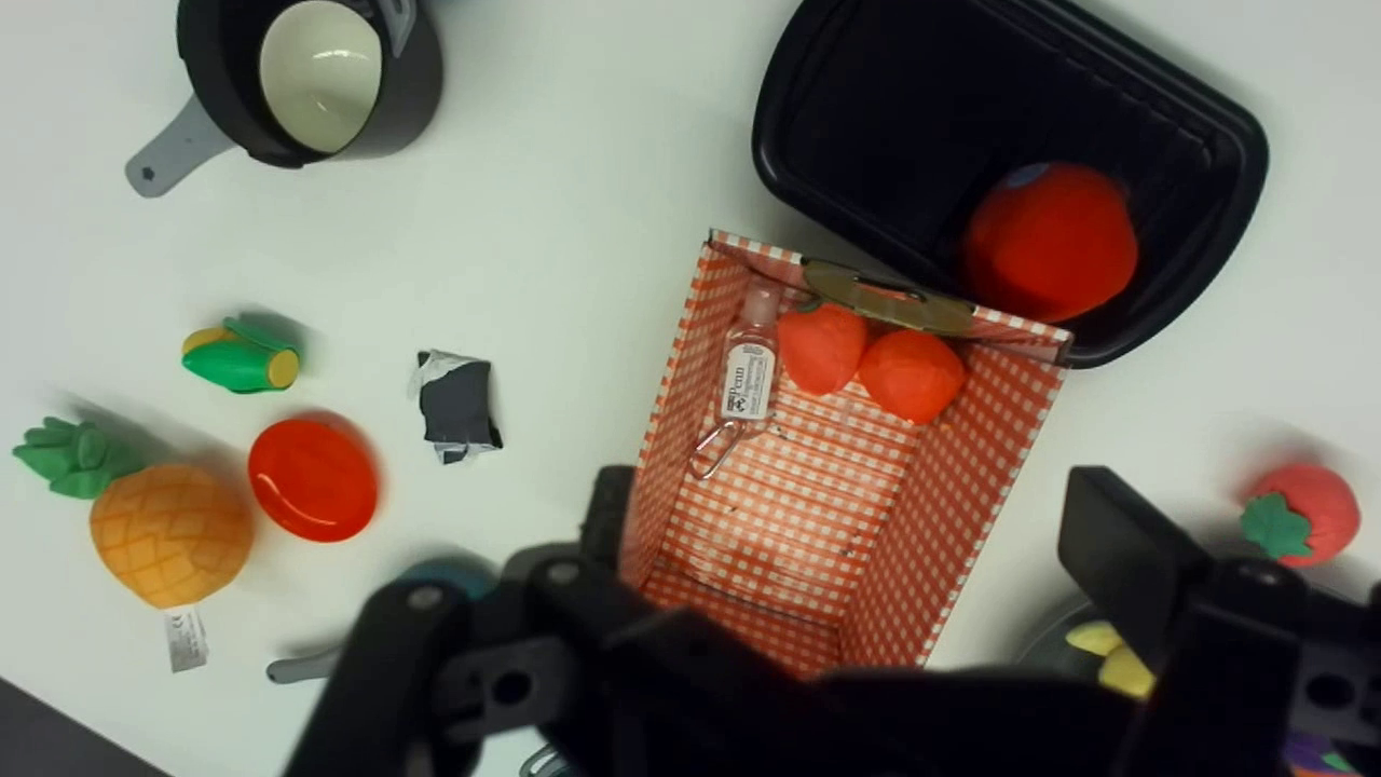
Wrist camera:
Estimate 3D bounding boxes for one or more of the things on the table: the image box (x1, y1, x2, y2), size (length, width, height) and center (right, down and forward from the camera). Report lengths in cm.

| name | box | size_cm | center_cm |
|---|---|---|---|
| toy pineapple | [13, 418, 252, 610] | [16.9, 6.9, 8.2] | [-37.6, 6.9, 54.8] |
| red oval object | [248, 419, 379, 543] | [9.1, 8.2, 1.7] | [-26.4, 6.3, 56.1] |

